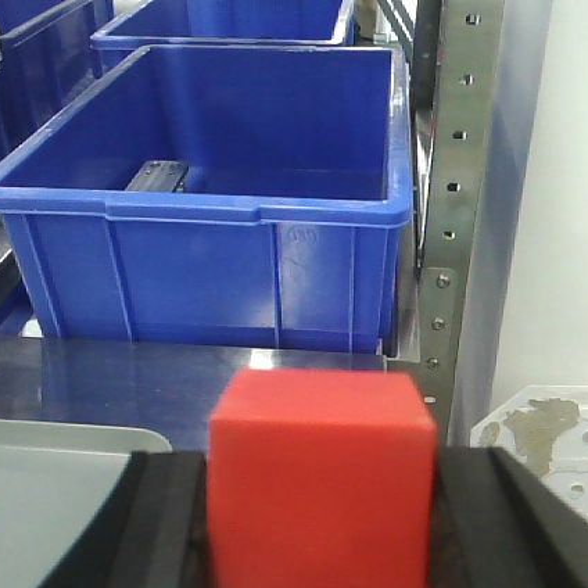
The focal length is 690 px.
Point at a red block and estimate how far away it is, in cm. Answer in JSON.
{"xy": [321, 456], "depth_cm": 9.5}
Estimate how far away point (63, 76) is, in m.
1.116
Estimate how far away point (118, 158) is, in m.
0.788
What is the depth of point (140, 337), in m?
0.607
